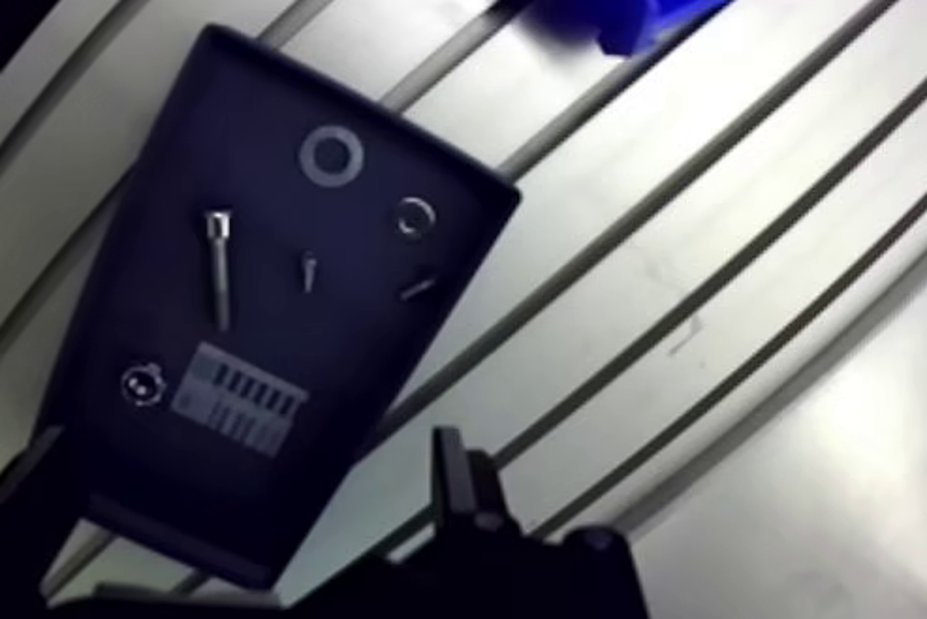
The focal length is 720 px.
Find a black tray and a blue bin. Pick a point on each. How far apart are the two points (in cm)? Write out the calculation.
Black tray: at (222, 418), depth ≈ 30.4 cm
Blue bin: at (630, 25), depth ≈ 20.0 cm
Offset across the image ≈ 19.6 cm
Depth offset = 30.4 - 20.0 = 10.4 cm
Total distance = √(offset across the image² + depth offset²) = √(19.6² + 10.4²) = 22.2 cm
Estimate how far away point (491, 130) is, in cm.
26.5
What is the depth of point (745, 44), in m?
0.251
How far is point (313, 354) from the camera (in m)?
0.293
